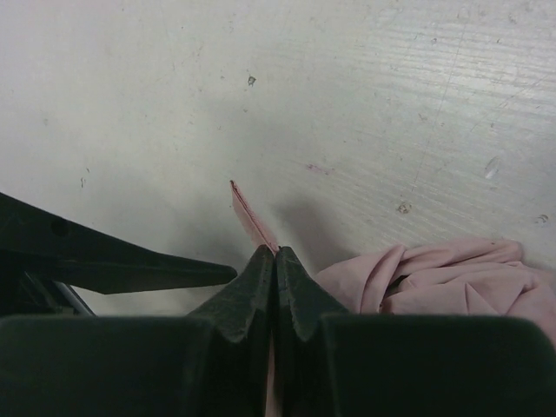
Ranking pixel (116, 148) and pixel (137, 287) by depth, the farther comes out as pixel (116, 148).
Ranking pixel (505, 143) and pixel (495, 394) by depth, the farther comes out as pixel (505, 143).
Ranking pixel (29, 258) and pixel (153, 200) by depth, the farther comes out as pixel (153, 200).
Pixel (500, 278) appears at a camera distance of 0.119 m.
Pixel (116, 148) lies at a distance from pixel (500, 278) of about 0.247 m.
